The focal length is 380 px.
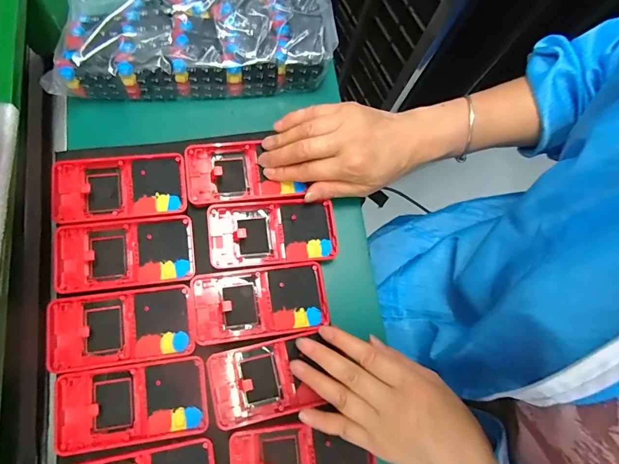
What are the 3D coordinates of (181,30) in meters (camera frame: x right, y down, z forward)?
(-0.135, -0.211, 0.380)

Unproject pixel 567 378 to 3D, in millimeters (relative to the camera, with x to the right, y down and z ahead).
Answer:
(145, 83, 230)

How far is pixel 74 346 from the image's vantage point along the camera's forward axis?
12.31 inches

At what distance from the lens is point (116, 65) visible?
353 millimetres

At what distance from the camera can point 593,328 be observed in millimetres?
234

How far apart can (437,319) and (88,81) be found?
424mm

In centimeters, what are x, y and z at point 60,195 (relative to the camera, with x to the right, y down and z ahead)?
(-23.8, -3.5, 33.5)

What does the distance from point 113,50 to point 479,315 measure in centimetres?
42.5

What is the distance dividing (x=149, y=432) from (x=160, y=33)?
38.1 cm

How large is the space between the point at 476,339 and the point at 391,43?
0.594 meters

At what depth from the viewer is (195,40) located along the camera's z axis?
1.240 feet

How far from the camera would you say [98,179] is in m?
0.352

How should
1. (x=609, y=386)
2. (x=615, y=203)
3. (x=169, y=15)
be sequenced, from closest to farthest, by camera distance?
(x=609, y=386) < (x=615, y=203) < (x=169, y=15)

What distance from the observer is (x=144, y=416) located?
0.304 m

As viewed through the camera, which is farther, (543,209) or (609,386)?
(543,209)

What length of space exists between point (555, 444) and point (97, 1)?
590 mm

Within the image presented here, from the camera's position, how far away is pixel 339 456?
0.331 meters

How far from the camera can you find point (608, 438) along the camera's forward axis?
0.228 meters

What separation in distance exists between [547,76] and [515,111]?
0.128 ft

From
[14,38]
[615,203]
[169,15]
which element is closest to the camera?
[615,203]

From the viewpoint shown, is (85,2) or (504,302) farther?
(85,2)

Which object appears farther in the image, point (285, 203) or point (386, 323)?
point (386, 323)

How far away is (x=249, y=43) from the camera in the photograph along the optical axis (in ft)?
1.253
